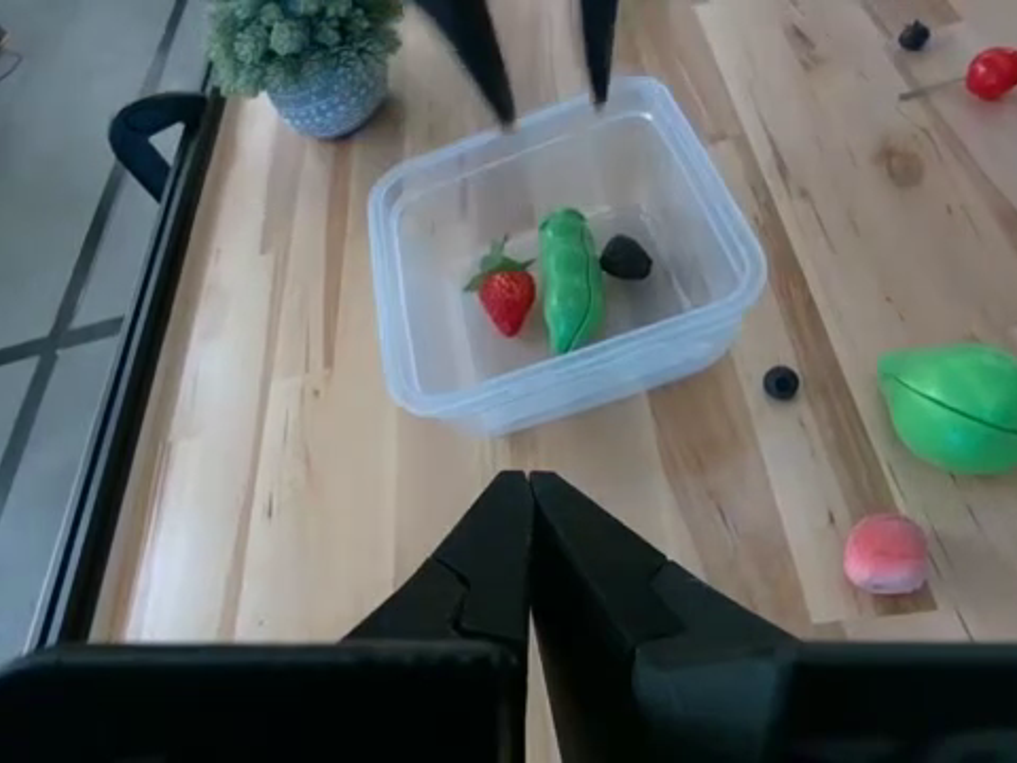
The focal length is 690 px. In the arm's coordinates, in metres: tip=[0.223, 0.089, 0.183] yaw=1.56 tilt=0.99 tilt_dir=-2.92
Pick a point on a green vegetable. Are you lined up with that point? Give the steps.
Green vegetable: at (571, 272)
Spot straight below the gripper: (677, 707)
Error right in the image ~ -0.017 m
Error up in the image ~ 0.201 m
Image right, in the arm's axes = (cos(yaw), sin(yaw)) = (cos(1.56), sin(1.56)) = (0.011, 1.000)
Image up, in the arm's axes = (-sin(yaw), cos(yaw)) = (-1.000, 0.011)
Move = error right * image right + error up * image up = -0.017 * (0.011, 1.000) + 0.201 * (-1.000, 0.011) = (-0.201, -0.015) m
Goal = tip + move = (0.223, 0.089) + (-0.201, -0.015) = (0.022, 0.074) m
Length of the move = sqrt((-0.201)**2 + (-0.015)**2) = 0.202 m
Lined up (within 0.02 m)? 0.202 >= 0.02, so no
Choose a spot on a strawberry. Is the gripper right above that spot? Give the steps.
Strawberry: at (505, 287)
Spot straight below the gripper: (677, 707)
Error right in the image ~ -0.053 m
Error up in the image ~ 0.204 m
Image right, in the arm's axes = (cos(yaw), sin(yaw)) = (cos(1.56), sin(1.56)) = (0.011, 1.000)
Image up, in the arm's axes = (-sin(yaw), cos(yaw)) = (-1.000, 0.011)
Move = error right * image right + error up * image up = -0.053 * (0.011, 1.000) + 0.204 * (-1.000, 0.011) = (-0.205, -0.051) m
Goal = tip + move = (0.223, 0.089) + (-0.205, -0.051) = (0.018, 0.038) m
Length of the move = sqrt((-0.205)**2 + (-0.051)**2) = 0.211 m
Lined up (within 0.02 m)? 0.211 >= 0.02, so no
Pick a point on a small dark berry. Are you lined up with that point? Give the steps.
Small dark berry: at (782, 380)
Spot straight below the gripper: (677, 707)
Error right in the image ~ 0.069 m
Error up in the image ~ 0.130 m
Image right, in the arm's axes = (cos(yaw), sin(yaw)) = (cos(1.56), sin(1.56)) = (0.011, 1.000)
Image up, in the arm's axes = (-sin(yaw), cos(yaw)) = (-1.000, 0.011)
Move = error right * image right + error up * image up = 0.069 * (0.011, 1.000) + 0.130 * (-1.000, 0.011) = (-0.129, 0.070) m
Goal = tip + move = (0.223, 0.089) + (-0.129, 0.070) = (0.094, 0.159) m
Length of the move = sqrt((-0.129)**2 + 0.070**2) = 0.147 m
Lined up (within 0.02 m)? 0.147 >= 0.02, so no
